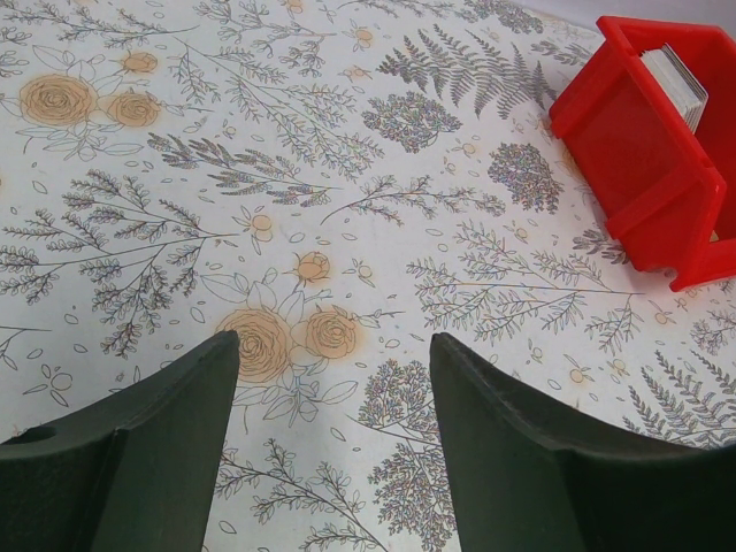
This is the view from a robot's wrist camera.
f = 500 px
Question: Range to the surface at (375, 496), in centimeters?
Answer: 23 cm.

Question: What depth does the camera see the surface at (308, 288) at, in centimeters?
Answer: 26 cm.

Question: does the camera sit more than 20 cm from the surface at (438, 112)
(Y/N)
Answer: Y.

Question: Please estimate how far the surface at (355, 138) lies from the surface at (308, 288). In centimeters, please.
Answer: 12 cm.

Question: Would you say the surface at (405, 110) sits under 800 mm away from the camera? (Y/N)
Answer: Y.

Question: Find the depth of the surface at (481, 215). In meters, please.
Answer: 0.33 m.

